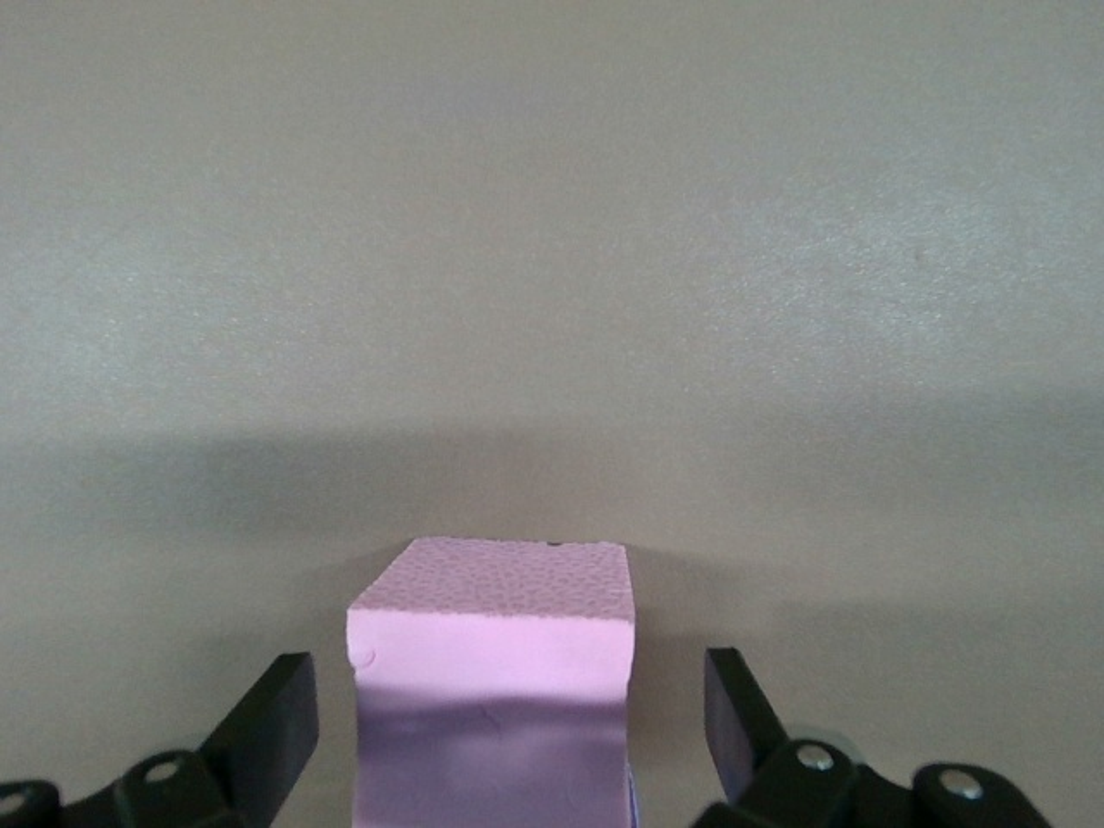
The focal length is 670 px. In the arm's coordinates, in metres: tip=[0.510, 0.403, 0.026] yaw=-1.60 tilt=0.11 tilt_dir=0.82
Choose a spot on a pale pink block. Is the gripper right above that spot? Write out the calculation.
Pale pink block: pixel (492, 620)
Going straight down, the gripper lands at: (512, 659)
Gap right in the image ≈ 0.002 m
Gap up in the image ≈ 0.023 m
Image right, in the arm's axes = (cos(yaw), sin(yaw)) = (cos(-1.60), sin(-1.60)) = (-0.029, -1.000)
Image up, in the arm's axes = (-sin(yaw), cos(yaw)) = (1.000, -0.029)
Move = gap right × image right + gap up × image up = 0.002 × (-0.029, -1.000) + 0.023 × (1.000, -0.029) = (0.023, -0.003) m
New position = tip + move = (0.510, 0.403) + (0.023, -0.003) = (0.533, 0.400) m
Distance to move = √(0.023² + (-0.003)²) = 0.023 m
Lined up (within 0.02 m)? 0.023 ≥ 0.02, so no
